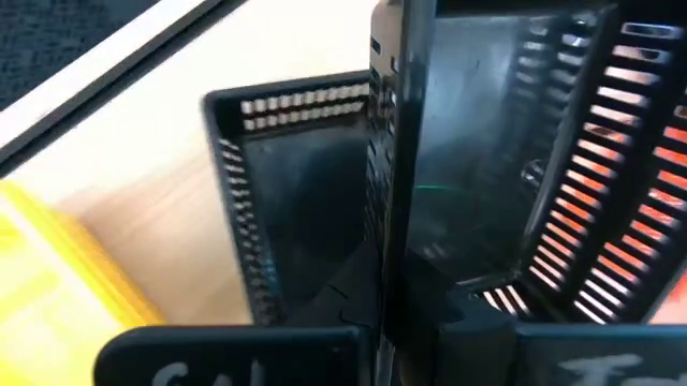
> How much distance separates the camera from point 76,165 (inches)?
7.9
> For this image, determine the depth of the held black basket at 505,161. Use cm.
16.8
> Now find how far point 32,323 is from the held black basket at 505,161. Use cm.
26.5
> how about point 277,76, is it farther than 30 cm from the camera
no
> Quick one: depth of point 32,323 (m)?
0.189
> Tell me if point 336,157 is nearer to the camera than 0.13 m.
no
